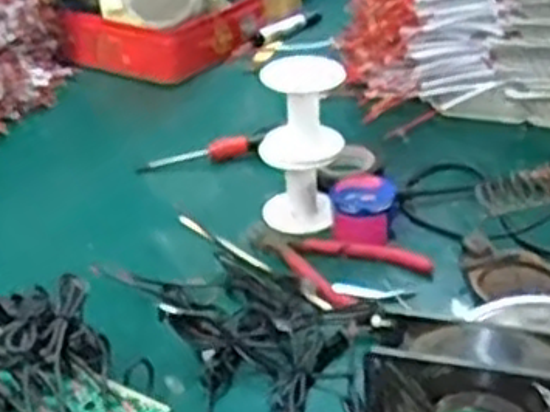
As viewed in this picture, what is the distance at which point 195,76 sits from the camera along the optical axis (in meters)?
1.107

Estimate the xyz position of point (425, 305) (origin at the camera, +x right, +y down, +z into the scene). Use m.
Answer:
(0.114, 0.076, 0.721)

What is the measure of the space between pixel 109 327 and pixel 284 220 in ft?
0.611

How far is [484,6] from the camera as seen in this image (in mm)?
904

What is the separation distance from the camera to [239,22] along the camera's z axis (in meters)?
1.164

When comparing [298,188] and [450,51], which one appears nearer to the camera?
[298,188]

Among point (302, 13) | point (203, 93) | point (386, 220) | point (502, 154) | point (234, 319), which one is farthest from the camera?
point (302, 13)

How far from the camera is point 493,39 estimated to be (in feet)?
2.997

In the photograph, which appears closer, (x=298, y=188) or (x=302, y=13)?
(x=298, y=188)

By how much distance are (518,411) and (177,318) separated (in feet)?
0.869

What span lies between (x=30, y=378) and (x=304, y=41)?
699 millimetres

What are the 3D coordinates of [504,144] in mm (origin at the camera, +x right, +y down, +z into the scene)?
(219, -58, 916)

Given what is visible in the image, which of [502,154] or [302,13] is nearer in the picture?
[502,154]

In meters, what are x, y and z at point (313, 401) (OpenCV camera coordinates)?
(0.025, 0.128, 0.621)

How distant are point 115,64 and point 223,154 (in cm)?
24.5

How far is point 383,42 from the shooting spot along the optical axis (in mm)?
974

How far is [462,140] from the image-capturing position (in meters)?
0.921

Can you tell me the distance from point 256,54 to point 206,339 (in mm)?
536

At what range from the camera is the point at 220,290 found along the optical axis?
2.406 ft

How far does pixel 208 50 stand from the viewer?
3.682ft

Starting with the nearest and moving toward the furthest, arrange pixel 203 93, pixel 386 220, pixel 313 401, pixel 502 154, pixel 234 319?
1. pixel 313 401
2. pixel 234 319
3. pixel 386 220
4. pixel 502 154
5. pixel 203 93

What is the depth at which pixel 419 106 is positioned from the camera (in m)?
0.972

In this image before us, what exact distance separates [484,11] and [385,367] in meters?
0.516
